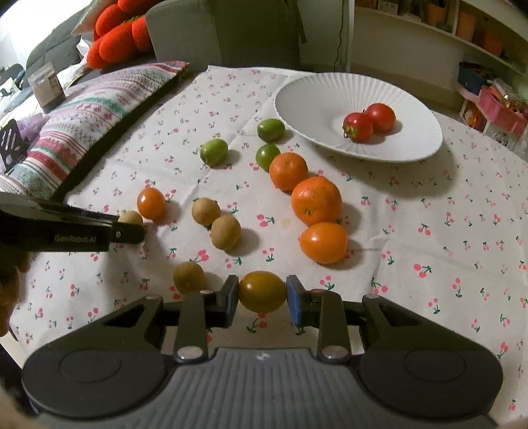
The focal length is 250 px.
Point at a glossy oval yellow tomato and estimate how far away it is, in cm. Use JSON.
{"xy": [262, 291], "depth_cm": 12.9}
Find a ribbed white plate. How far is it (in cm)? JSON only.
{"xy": [313, 96], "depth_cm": 30.0}
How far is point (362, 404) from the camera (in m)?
0.037
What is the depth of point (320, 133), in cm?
25.8
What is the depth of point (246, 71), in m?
0.413
